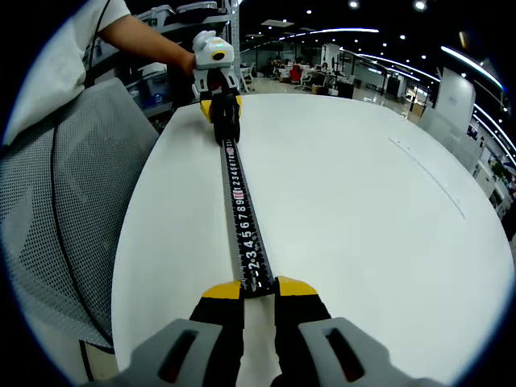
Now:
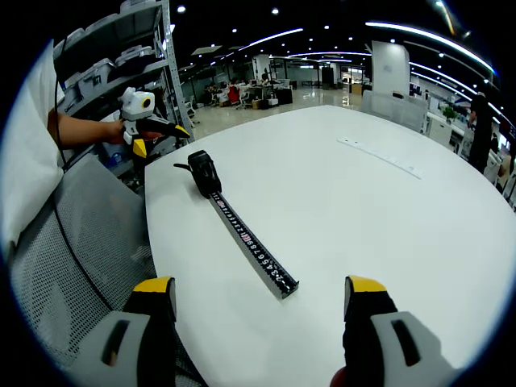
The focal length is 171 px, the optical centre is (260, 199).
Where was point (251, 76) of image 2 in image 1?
[318, 61]
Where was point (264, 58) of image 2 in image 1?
[335, 48]
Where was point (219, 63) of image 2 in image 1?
[288, 40]
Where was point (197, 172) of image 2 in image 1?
[216, 109]
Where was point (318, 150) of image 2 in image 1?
[365, 138]
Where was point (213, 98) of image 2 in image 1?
[274, 72]
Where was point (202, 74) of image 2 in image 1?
[269, 46]
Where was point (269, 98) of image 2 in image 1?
[330, 88]
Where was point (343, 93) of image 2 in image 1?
[404, 108]
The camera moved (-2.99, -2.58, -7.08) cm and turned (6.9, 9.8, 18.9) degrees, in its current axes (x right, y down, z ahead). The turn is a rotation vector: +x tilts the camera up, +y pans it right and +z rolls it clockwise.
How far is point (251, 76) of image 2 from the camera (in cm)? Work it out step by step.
Match in image 1: (318, 61)
Lens distortion: too large to triangulate
Estimated depth ≈ 522.1 cm
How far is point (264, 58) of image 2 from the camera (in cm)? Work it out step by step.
Match in image 1: (335, 48)
Lens distortion: too large to triangulate
Estimated depth ≈ 470.8 cm
